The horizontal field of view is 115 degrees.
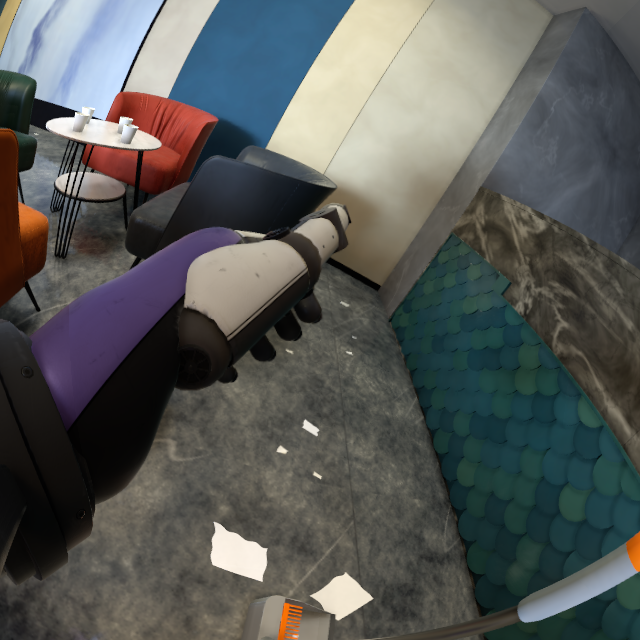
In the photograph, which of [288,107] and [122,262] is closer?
[122,262]

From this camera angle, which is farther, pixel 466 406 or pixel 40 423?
pixel 466 406

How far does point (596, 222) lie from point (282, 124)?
2776 mm

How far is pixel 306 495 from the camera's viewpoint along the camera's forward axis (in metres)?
0.91

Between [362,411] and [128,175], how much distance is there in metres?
1.80

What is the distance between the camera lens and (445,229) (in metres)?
2.10

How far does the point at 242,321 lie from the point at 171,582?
78.7cm

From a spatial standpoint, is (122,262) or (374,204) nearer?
(122,262)

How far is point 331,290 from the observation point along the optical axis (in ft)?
7.47

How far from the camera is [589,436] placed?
72.6 centimetres

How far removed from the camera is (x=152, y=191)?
1.55m

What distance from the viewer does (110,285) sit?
0.10 metres

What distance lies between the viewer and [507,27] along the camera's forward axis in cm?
148.3

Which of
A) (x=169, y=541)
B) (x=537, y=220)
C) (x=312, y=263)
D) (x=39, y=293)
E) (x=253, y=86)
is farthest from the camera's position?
(x=253, y=86)

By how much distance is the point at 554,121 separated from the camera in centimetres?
153.5

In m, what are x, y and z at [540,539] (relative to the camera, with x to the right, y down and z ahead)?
(0.729, 0.726, 0.698)

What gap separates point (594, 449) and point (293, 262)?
3.667ft

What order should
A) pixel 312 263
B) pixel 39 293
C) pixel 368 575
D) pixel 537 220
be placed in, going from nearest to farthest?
pixel 312 263, pixel 368 575, pixel 39 293, pixel 537 220

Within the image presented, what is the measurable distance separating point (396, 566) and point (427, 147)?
8.508 feet

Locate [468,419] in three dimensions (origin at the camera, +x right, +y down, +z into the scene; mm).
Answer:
(669, 448, 1284)

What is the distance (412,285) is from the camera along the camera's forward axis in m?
2.26

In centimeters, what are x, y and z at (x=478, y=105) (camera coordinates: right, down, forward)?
(124.8, -168.9, 189.9)

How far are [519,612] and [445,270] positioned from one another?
6.450 ft
